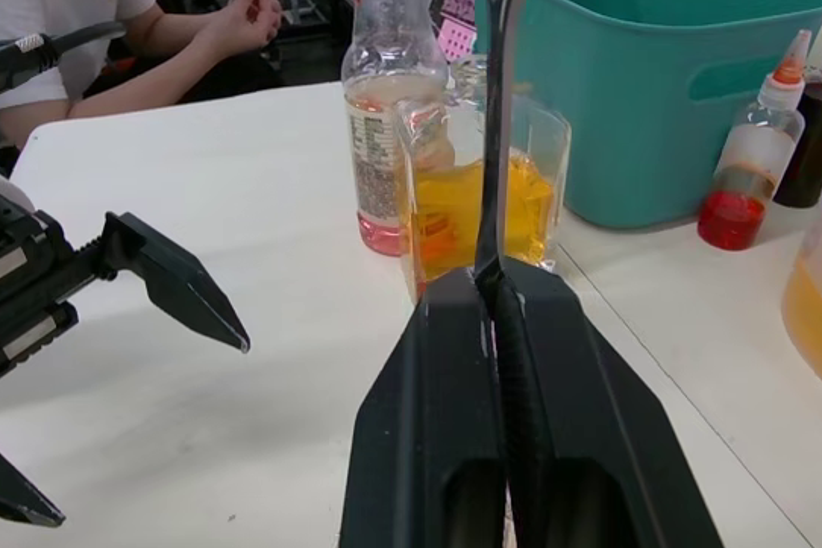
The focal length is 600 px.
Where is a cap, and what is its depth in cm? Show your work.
Location: (781, 91)
Edges: (773, 108), (810, 34)
Size in the image = sqrt((810 - 773)^2 + (108 - 34)^2) = 83 px
Real size ≈ 4.9 cm
Depth = focal length * real size / size in the image = 600 * 4.9 / 83 = 35.4 cm
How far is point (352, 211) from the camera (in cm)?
45.4
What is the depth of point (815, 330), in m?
0.33
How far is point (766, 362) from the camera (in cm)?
33.8
